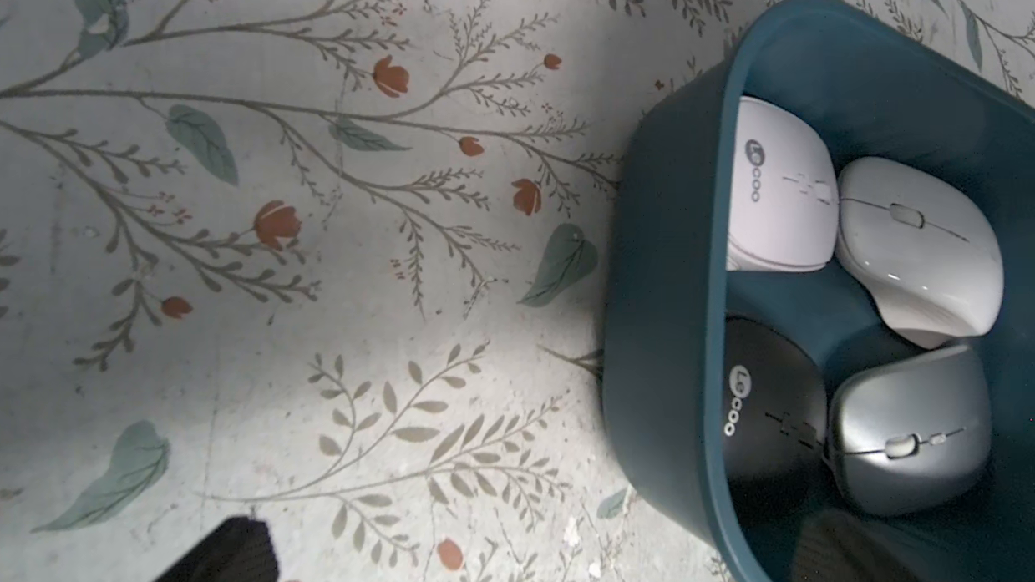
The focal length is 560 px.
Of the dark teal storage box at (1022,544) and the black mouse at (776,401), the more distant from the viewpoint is the dark teal storage box.
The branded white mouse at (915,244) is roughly 9.4 centimeters across.
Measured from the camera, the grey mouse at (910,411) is 22.2 centimeters away.
